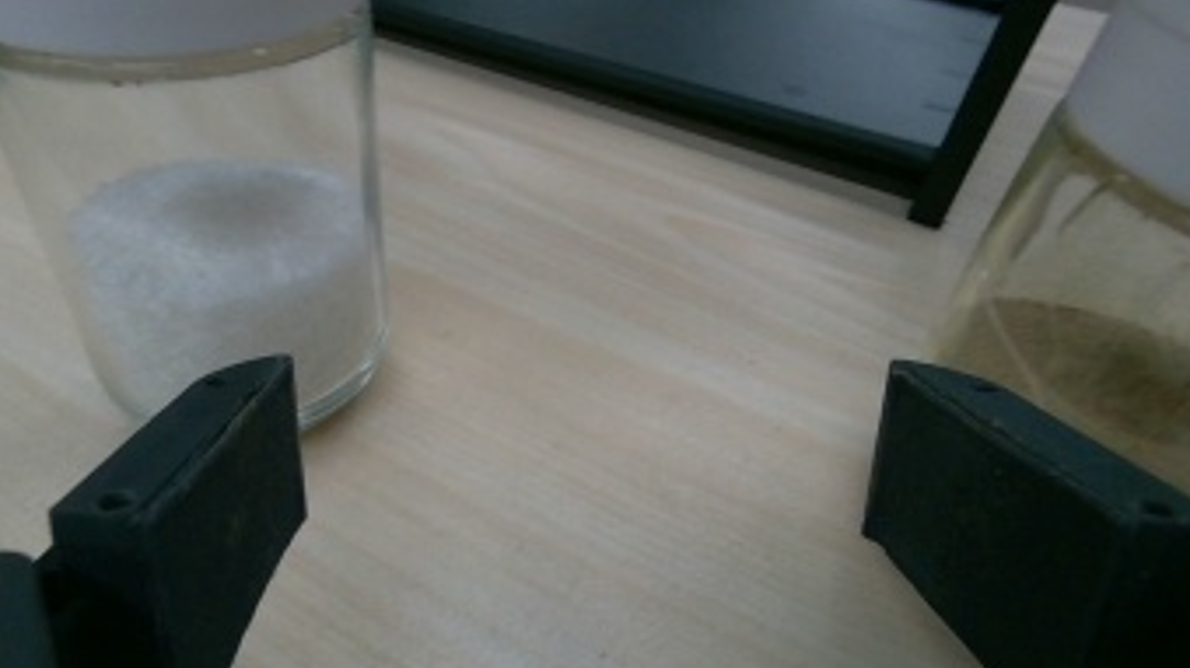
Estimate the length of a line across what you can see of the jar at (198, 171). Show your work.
True size ~ 5.4 cm
Endpoints: (19, 182), (376, 161)
Size in the image = sqrt((376 - 19)**2 + (182 - 161)**2) = 358 px
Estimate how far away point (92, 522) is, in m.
0.063
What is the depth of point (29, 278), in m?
0.190
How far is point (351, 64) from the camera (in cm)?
11.7
